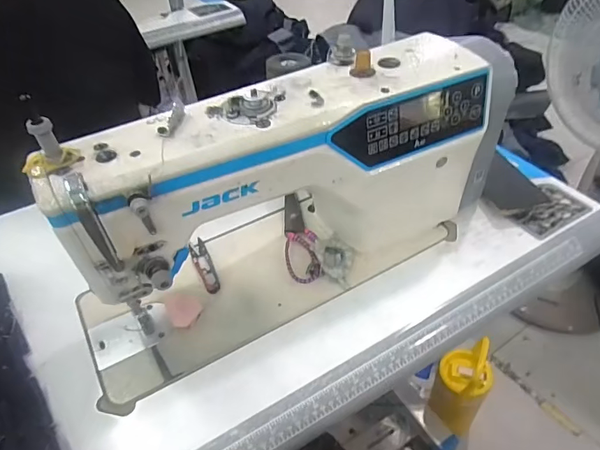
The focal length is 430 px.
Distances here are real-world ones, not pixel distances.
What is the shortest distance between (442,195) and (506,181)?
0.133m

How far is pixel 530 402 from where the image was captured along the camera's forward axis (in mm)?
1062

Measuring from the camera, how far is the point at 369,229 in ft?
1.738

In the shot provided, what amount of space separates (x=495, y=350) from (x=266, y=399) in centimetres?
96.7

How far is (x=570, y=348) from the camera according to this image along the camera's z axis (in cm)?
118.1

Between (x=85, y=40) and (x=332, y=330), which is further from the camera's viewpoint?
(x=85, y=40)

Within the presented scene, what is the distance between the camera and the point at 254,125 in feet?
1.281

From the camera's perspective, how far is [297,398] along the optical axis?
0.424m

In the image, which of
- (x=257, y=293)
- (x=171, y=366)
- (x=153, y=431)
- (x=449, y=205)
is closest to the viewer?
(x=153, y=431)

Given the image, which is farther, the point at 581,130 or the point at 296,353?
the point at 581,130

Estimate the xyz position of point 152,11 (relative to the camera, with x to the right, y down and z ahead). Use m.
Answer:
(-0.415, -0.596, 1.276)

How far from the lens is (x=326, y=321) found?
0.495m

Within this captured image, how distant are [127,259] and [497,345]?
111.4 cm

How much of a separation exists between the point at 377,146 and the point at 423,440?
0.836m

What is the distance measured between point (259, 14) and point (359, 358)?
2.233 metres

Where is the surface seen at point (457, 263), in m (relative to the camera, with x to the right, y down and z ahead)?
(0.201, 0.050, 0.543)

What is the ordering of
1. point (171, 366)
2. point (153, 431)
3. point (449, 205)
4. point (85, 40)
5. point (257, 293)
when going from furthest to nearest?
point (85, 40) → point (449, 205) → point (257, 293) → point (171, 366) → point (153, 431)

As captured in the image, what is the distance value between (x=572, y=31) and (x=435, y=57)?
0.611m

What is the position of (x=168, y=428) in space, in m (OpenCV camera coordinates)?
(-0.126, 0.196, 0.405)

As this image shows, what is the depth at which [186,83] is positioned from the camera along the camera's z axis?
61.38 inches

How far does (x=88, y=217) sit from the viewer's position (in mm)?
323

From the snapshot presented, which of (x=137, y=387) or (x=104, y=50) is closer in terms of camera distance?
(x=137, y=387)

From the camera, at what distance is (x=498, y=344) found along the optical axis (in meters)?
1.189
